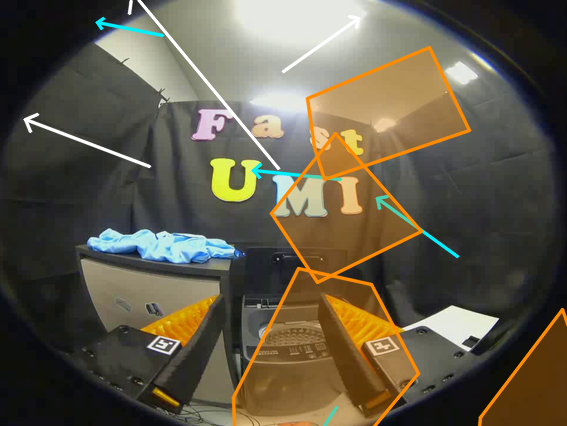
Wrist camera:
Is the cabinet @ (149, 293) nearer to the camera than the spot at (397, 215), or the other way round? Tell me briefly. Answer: The cabinet @ (149, 293) is the nearer one.
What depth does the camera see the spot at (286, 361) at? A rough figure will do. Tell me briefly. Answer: Approximately 29 cm.
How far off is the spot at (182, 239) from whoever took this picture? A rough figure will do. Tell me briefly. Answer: Somewhere near 48 cm.
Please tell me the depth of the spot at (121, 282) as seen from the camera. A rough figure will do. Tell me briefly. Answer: 26 cm.
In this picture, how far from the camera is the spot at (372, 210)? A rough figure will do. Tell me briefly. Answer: 129 cm or so.
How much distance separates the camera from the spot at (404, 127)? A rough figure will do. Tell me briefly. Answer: 113 cm, roughly.
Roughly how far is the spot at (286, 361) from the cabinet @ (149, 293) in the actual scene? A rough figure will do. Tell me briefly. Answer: That's roughly 33 cm.
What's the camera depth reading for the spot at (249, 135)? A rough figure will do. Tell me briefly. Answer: Estimated at 121 cm.
